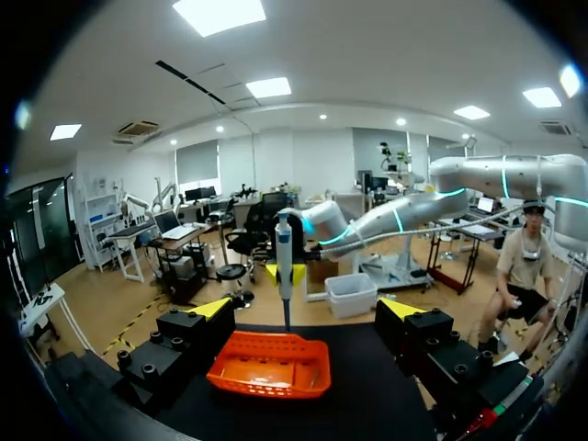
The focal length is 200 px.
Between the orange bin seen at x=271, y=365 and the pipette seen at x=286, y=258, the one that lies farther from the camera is the orange bin.
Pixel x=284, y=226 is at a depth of 1.0 feet.
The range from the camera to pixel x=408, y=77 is 5.6 feet.
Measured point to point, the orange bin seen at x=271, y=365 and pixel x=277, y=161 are 15.8 feet apart.
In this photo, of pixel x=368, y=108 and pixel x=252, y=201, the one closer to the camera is pixel x=368, y=108.
